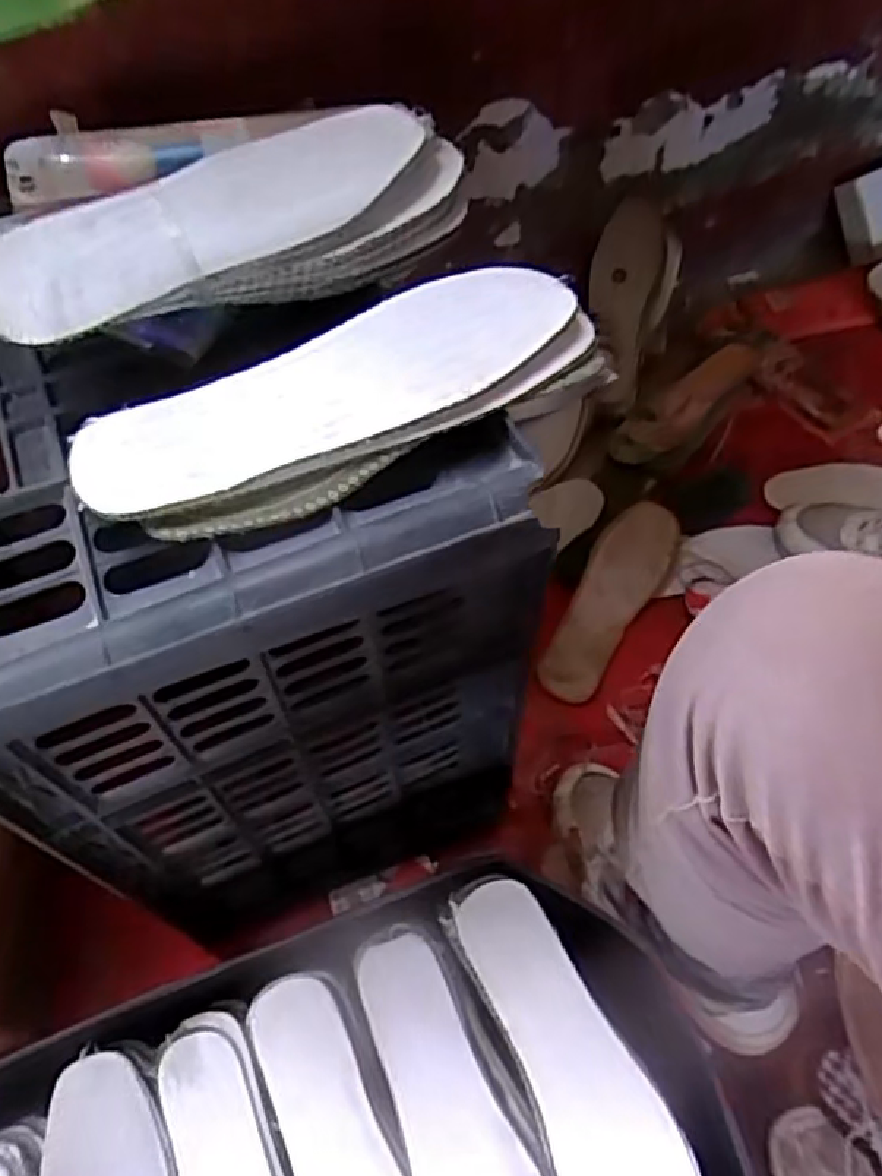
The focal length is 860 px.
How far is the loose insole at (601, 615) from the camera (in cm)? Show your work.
Endpoints: (662, 505), (563, 702)
Actual size ≈ 21.8 cm
Size in the image = √((662 - 563)² + (702 - 505)²) = 220 px
Distance from the camera = focal length × actual size / size in the image = 860 × 21.8 / 220 = 85.2 cm
